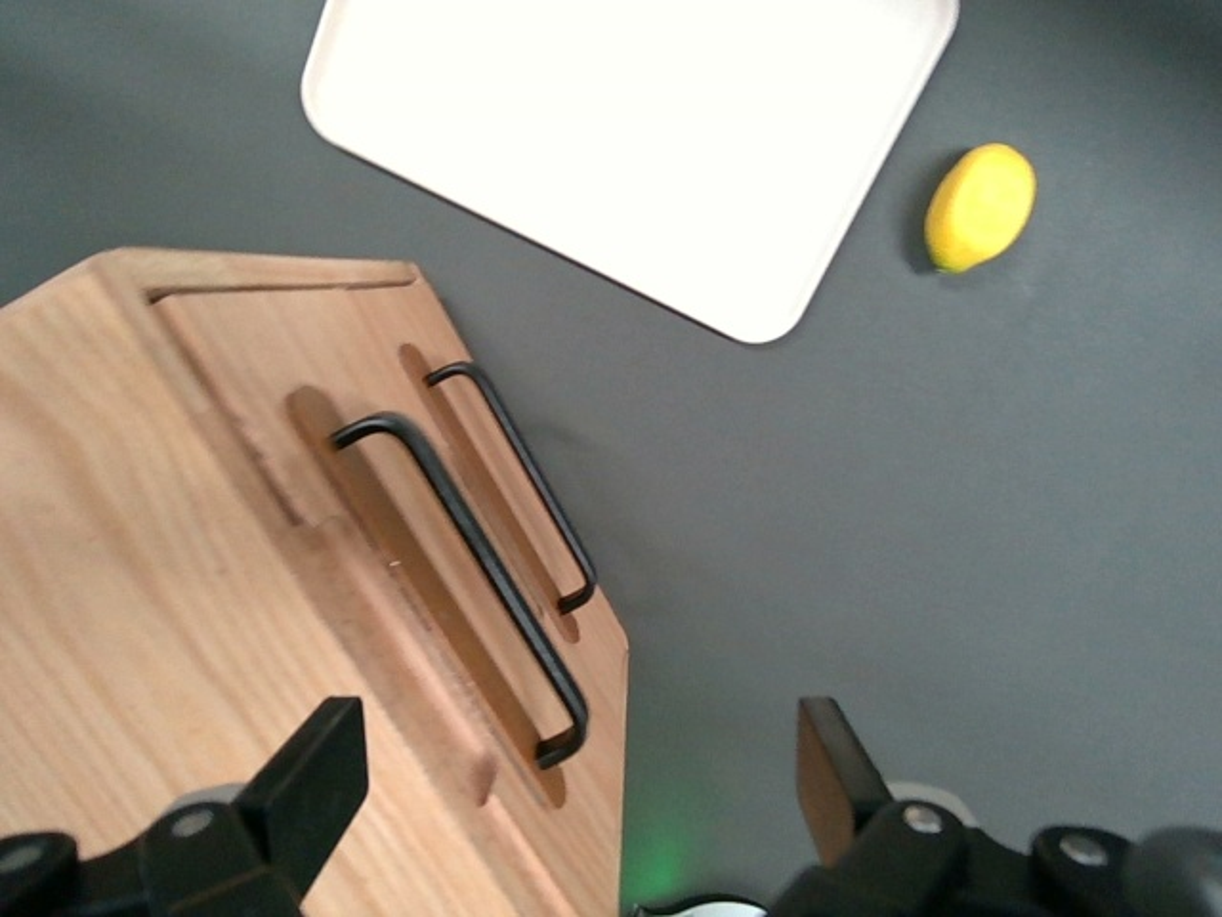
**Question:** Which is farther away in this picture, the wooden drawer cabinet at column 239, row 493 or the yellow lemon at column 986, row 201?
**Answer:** the yellow lemon

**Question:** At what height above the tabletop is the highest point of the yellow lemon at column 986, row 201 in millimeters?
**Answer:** 42 millimetres

